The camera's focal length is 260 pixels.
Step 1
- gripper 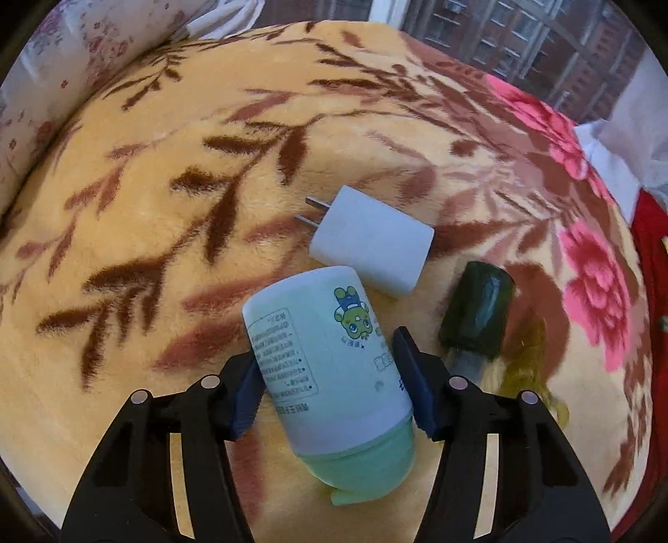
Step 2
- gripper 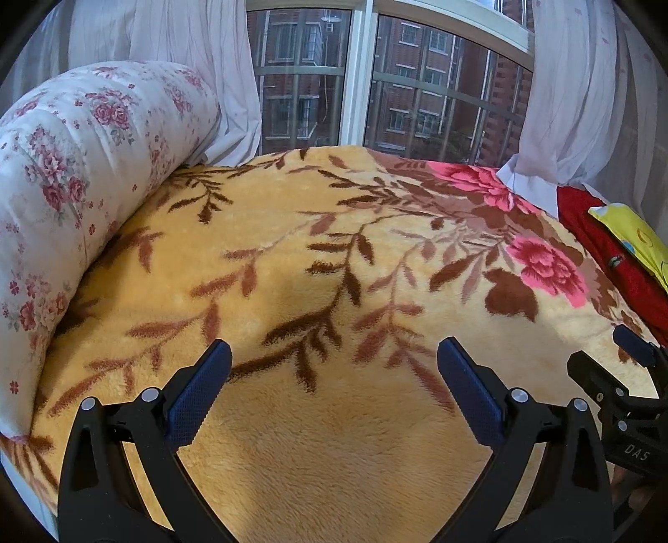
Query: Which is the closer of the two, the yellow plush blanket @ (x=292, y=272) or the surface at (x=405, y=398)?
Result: Between the yellow plush blanket @ (x=292, y=272) and the surface at (x=405, y=398), the lens is nearest to the surface at (x=405, y=398).
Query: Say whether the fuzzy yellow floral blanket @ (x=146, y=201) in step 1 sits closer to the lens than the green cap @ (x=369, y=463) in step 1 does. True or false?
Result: False.
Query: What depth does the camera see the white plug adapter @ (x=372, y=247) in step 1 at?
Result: Looking through the camera, the white plug adapter @ (x=372, y=247) in step 1 is about 114 millimetres away.
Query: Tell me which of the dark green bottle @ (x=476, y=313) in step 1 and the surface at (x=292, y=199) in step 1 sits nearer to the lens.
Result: Looking at the dark green bottle @ (x=476, y=313) in step 1 and the surface at (x=292, y=199) in step 1, the camera sits closer to the dark green bottle @ (x=476, y=313) in step 1.
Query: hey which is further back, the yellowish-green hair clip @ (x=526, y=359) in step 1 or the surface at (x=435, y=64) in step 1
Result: Seen from the camera, of the yellowish-green hair clip @ (x=526, y=359) in step 1 and the surface at (x=435, y=64) in step 1 the further one is the surface at (x=435, y=64) in step 1.
